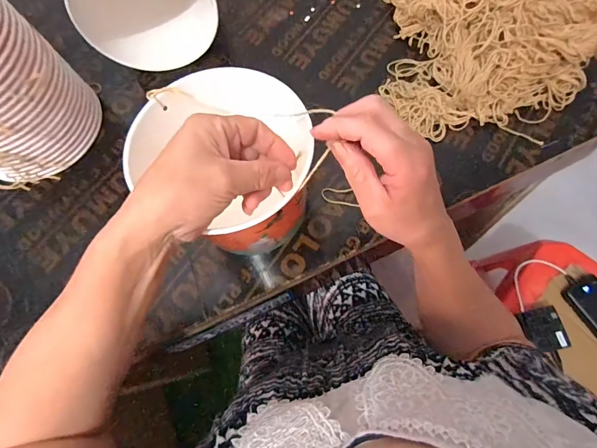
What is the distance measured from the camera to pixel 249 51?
1.712ft

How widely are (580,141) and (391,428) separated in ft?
1.40

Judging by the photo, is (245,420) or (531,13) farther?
(531,13)

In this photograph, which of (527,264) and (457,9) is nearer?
(457,9)

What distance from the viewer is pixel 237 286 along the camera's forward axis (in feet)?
1.36

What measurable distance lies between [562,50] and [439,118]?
0.527 ft

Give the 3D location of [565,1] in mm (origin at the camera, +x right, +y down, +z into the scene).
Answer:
(324, -270, 410)

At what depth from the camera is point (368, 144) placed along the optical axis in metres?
0.24

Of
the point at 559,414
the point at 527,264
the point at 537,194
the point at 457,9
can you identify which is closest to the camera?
the point at 559,414

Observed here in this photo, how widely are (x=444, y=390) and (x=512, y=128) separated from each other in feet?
1.14

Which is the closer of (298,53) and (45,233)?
(45,233)

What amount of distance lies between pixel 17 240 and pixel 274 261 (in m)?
0.32

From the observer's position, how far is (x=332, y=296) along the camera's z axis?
61.5 centimetres

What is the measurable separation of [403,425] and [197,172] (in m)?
0.21

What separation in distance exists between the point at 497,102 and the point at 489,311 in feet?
0.86

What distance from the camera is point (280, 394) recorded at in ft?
1.00

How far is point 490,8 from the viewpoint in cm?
44.5

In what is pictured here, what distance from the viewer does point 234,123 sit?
265mm

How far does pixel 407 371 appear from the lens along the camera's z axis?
0.29 metres

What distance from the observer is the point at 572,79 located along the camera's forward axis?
0.42 meters

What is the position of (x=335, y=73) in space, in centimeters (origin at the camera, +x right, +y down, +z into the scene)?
(5.3, -21.2, 50.3)

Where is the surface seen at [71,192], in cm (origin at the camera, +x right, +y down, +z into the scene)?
(-28.4, -3.9, 47.7)

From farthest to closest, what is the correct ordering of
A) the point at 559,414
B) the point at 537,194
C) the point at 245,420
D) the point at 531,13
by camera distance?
the point at 537,194
the point at 531,13
the point at 245,420
the point at 559,414
